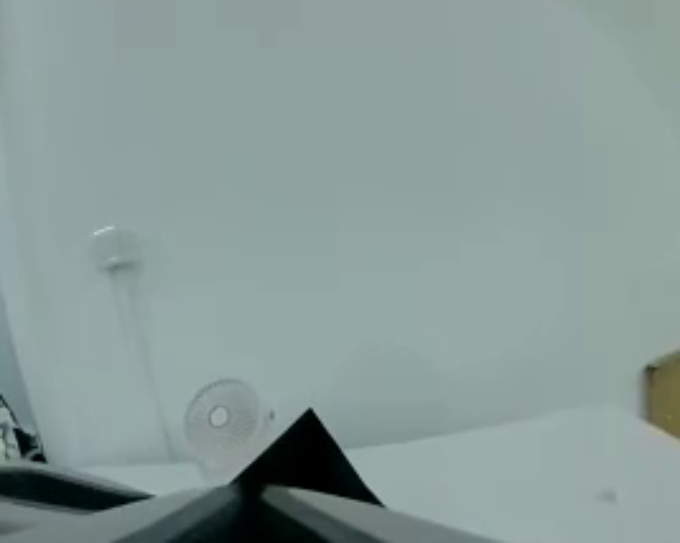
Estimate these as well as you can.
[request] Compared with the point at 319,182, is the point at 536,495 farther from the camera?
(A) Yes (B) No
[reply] B
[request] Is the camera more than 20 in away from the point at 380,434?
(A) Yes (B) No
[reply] A
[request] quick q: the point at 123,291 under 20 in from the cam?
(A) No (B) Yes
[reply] A
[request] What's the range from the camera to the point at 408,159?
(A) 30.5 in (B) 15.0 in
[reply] A
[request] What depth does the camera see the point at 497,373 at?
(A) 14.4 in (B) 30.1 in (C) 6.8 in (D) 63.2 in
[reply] B
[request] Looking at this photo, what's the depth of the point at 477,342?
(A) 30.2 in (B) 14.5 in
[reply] A
